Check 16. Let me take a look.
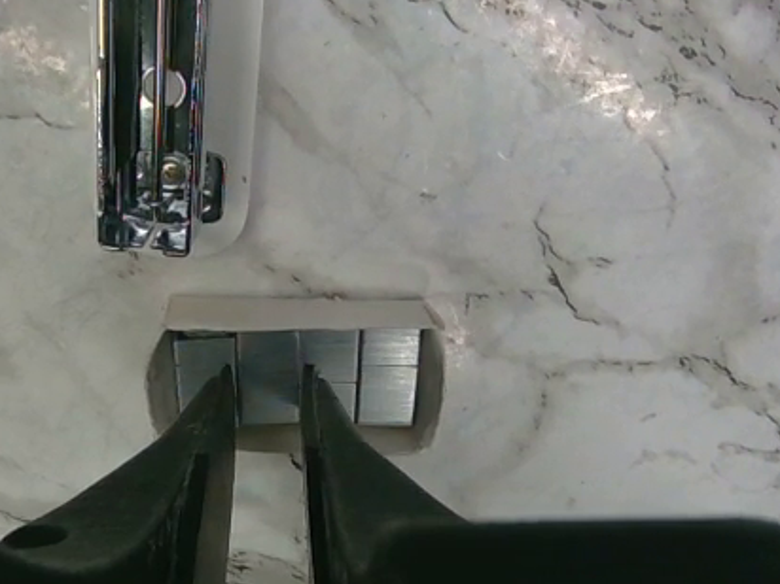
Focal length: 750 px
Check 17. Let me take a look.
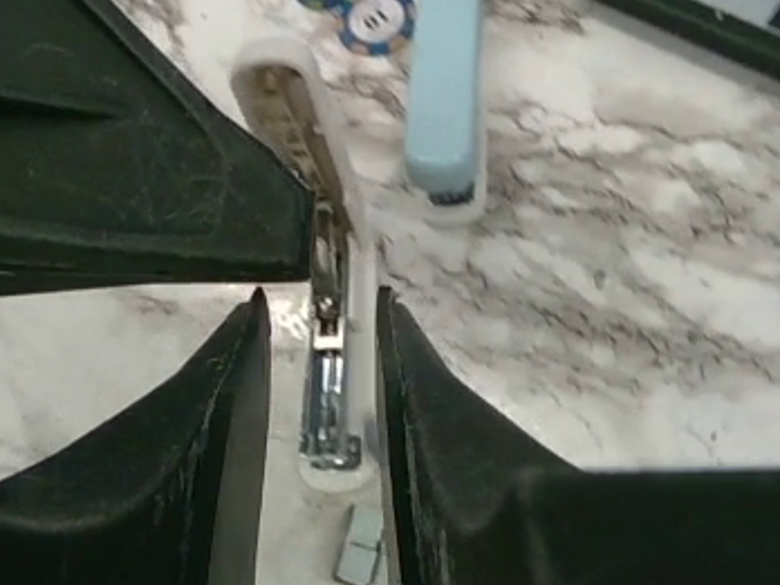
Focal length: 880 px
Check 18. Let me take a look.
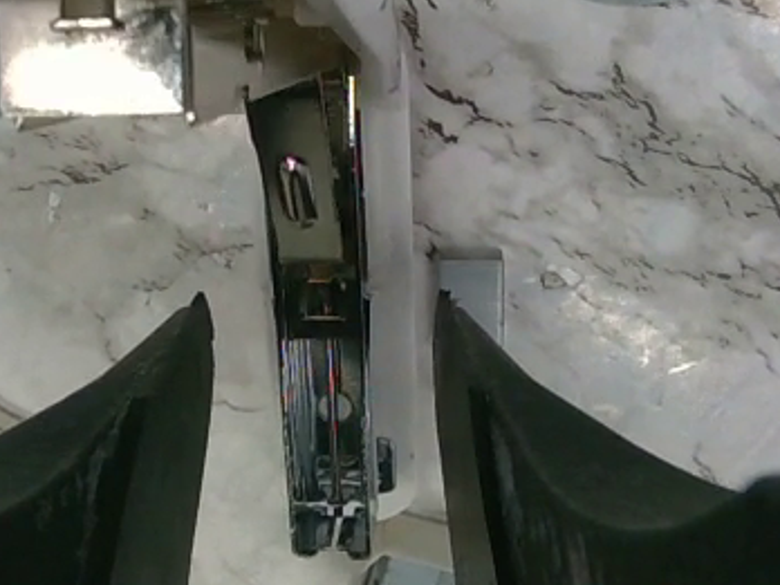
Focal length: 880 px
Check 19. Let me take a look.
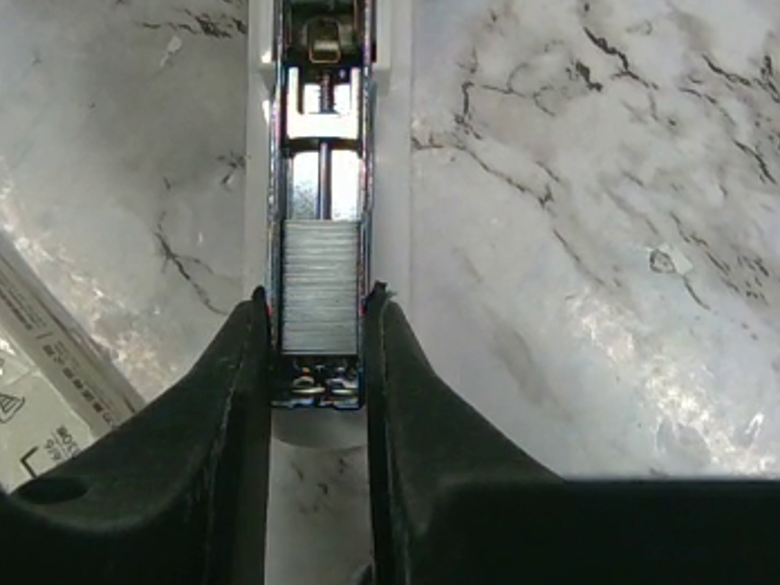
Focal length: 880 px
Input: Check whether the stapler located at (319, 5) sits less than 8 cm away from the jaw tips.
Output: Yes.
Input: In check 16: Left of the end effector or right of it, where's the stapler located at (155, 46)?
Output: The stapler located at (155, 46)? left.
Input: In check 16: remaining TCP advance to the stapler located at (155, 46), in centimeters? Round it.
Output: That'd be 2 cm.
